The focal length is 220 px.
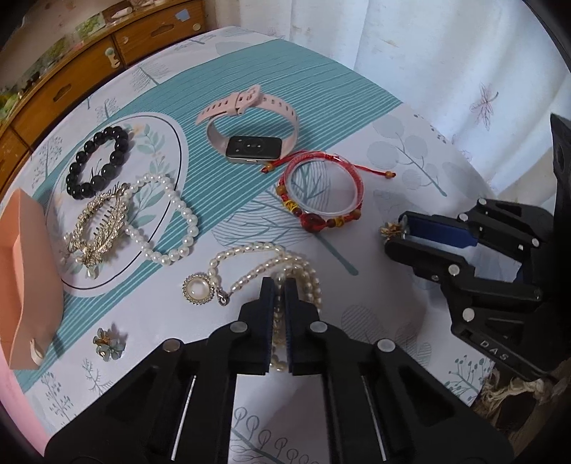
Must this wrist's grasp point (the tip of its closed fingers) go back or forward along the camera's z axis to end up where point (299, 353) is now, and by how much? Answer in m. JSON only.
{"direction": "back", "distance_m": 0.063}

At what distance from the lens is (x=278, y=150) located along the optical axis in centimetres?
18.2

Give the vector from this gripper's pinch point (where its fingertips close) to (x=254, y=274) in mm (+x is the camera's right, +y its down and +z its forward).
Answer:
(-18, 0, 19)

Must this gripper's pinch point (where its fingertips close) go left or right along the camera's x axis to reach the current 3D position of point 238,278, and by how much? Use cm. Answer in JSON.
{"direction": "left", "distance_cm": 2.9}

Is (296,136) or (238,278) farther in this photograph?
(296,136)

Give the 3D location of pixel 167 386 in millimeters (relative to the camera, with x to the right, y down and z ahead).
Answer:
(-32, 45, 43)

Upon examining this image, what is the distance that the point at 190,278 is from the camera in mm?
147

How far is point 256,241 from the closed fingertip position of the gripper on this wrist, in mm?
40

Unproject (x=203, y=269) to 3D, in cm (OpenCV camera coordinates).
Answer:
(-5.5, 3.2, 15.0)

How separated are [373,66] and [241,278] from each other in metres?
0.414

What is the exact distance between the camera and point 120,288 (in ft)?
0.459

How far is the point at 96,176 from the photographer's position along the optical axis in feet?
0.548

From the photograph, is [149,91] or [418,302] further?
[149,91]

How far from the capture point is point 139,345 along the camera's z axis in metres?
0.124

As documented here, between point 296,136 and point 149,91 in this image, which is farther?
point 149,91

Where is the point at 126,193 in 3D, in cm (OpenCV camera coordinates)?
(-14.7, -3.0, 17.1)

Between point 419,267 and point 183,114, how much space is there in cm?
26.9

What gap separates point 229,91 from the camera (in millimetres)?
227

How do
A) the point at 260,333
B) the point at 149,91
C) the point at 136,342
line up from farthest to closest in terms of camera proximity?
the point at 149,91
the point at 136,342
the point at 260,333

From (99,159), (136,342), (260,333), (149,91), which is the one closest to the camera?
(260,333)

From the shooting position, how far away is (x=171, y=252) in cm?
15.3

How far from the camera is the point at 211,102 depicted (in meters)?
0.219

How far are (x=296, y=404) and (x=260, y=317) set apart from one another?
0.309ft

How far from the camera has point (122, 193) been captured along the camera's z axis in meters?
0.170

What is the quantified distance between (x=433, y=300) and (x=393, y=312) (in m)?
0.044

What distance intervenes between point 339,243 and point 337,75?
0.800 ft

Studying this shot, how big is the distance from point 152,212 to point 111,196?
0.059m
